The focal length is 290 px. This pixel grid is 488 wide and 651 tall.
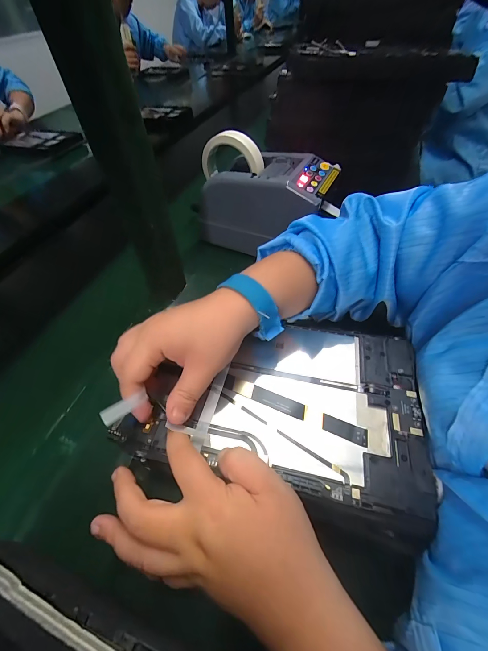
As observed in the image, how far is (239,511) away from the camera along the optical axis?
17.8 cm

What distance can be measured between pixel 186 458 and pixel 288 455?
7.5cm

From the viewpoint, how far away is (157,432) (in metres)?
0.232

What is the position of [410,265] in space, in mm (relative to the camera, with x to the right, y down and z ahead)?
(147, -55, 256)

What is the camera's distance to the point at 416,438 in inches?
8.77

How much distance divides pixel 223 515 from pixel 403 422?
14.9 centimetres

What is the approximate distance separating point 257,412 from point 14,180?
121.9 cm

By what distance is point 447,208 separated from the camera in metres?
0.225

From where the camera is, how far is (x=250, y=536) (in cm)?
17.1

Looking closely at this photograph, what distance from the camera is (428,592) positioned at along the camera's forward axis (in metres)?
0.171

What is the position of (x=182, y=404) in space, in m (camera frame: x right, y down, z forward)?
(-0.047, 0.058, 0.215)

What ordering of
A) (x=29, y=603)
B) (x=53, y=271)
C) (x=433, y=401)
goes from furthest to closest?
(x=53, y=271) > (x=433, y=401) > (x=29, y=603)

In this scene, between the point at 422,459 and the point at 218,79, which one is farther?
the point at 218,79

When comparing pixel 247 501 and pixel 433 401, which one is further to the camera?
pixel 433 401

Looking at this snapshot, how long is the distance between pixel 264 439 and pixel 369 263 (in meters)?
0.182

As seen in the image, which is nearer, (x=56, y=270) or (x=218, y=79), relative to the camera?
(x=56, y=270)

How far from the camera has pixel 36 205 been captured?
102.6 centimetres

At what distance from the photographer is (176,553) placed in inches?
7.09

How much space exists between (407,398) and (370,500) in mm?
85

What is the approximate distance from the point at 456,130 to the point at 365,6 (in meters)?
0.795

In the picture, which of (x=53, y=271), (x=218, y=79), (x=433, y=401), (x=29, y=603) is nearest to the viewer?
(x=29, y=603)

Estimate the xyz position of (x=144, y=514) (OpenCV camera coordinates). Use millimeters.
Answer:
(-62, 116, 182)

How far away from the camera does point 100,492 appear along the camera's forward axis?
0.284 meters
